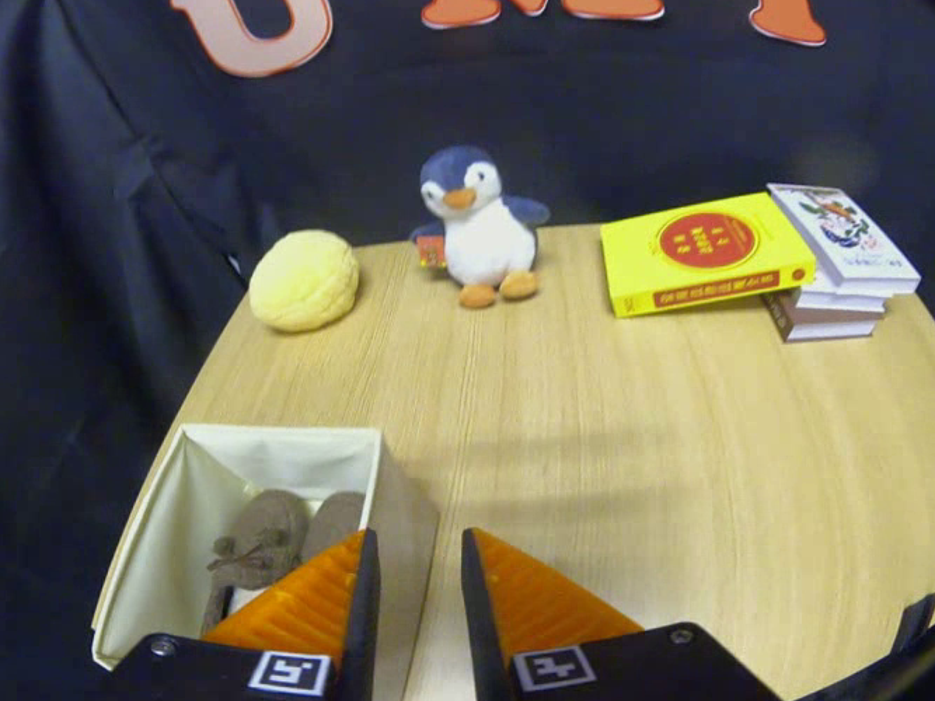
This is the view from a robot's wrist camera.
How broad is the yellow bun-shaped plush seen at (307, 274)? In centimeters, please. 15.1 cm
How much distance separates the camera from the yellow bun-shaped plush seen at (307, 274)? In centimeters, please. 59.0 cm
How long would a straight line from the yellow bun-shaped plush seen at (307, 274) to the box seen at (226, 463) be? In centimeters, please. 31.4 cm
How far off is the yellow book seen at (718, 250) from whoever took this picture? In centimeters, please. 45.8 cm
